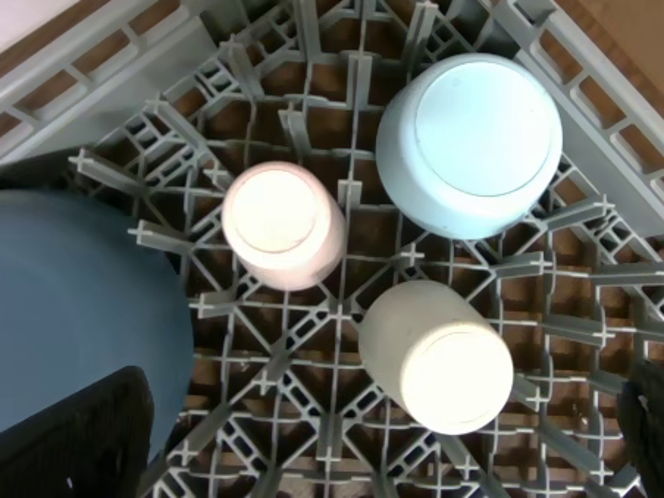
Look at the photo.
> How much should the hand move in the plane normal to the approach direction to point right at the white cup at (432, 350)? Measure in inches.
1.0 in right, 2.9 in down
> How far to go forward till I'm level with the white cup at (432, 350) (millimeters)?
111 mm
